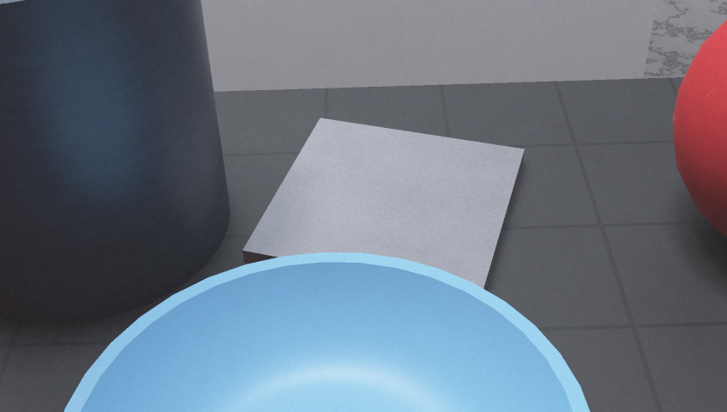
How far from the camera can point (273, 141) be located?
0.272 metres

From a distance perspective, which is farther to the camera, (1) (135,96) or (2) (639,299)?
(2) (639,299)

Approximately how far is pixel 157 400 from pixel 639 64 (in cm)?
52.3

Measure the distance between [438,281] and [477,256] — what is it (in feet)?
0.104

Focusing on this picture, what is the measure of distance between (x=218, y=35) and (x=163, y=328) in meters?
0.456

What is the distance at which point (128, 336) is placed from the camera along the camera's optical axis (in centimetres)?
18.8

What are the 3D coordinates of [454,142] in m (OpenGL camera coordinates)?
(0.024, 0.017, -0.263)

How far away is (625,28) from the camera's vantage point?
628mm

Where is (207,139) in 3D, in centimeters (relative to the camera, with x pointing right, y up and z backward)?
(-3.5, 1.5, -22.1)

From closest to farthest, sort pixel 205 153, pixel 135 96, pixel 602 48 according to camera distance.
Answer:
pixel 135 96 < pixel 205 153 < pixel 602 48

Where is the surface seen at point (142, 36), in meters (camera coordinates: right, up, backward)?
(-0.042, 0.032, -0.189)

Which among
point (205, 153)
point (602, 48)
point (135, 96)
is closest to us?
point (135, 96)

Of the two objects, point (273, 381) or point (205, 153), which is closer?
point (273, 381)

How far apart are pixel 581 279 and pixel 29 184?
122 mm

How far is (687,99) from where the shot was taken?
216 millimetres

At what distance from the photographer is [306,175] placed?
25.3 cm

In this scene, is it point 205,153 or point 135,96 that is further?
point 205,153

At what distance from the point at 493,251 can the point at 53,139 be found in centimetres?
10.1

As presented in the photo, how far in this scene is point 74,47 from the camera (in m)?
0.180

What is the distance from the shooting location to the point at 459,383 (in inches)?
7.61

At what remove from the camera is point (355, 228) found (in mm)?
236

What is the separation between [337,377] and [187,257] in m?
0.049

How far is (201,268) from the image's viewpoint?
23.2cm
